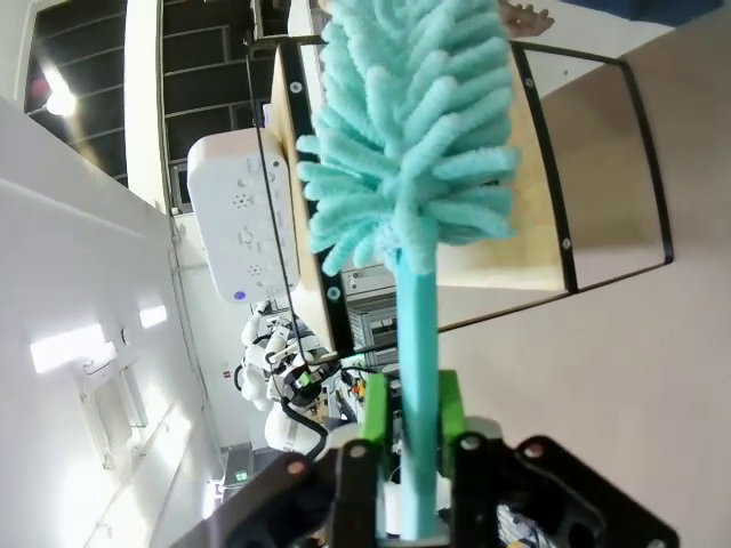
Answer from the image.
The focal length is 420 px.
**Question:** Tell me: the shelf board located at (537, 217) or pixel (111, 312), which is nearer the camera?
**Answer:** The shelf board located at (537, 217).

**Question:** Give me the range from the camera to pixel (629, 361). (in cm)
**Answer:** 39.0 cm.

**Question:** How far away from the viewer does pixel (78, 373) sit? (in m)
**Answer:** 2.385 m.

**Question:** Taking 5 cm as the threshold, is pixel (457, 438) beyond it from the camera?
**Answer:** Yep.

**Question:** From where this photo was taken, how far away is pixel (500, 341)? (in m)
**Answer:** 0.672 m.

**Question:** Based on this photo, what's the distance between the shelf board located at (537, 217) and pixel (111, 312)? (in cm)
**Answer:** 373.3 cm.

